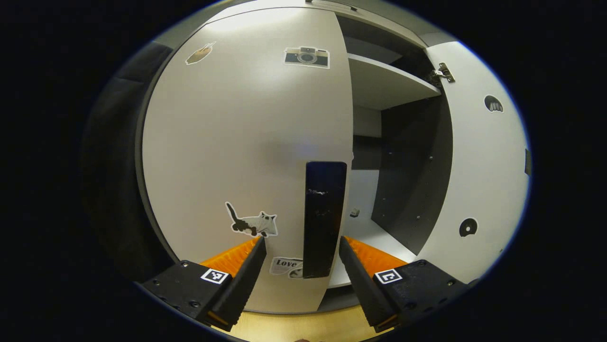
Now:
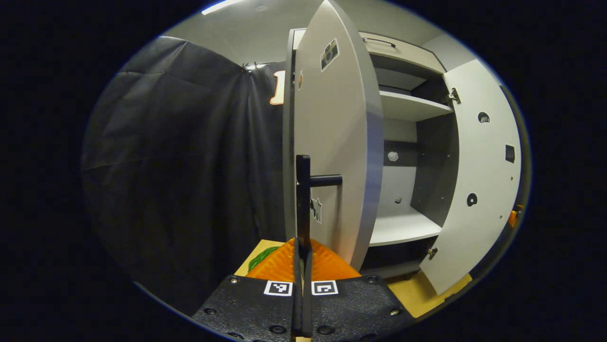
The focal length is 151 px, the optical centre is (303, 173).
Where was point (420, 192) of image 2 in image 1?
[386, 204]
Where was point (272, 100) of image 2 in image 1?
hidden
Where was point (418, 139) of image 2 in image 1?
[382, 133]
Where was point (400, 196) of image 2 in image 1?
[356, 208]
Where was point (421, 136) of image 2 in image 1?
[387, 129]
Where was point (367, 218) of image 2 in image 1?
moved
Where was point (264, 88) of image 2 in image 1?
hidden
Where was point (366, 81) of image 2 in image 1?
moved
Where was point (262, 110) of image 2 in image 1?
hidden
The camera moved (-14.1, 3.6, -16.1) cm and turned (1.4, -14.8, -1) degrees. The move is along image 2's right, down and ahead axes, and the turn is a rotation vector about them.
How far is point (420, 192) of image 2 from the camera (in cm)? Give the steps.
Match in image 1: (386, 204)
Lens distortion: too large to triangulate
Depth by eye ≈ 50.5 cm
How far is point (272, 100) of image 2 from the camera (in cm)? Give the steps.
Match in image 1: hidden, so can't triangulate
Depth by eye ≈ 85.8 cm
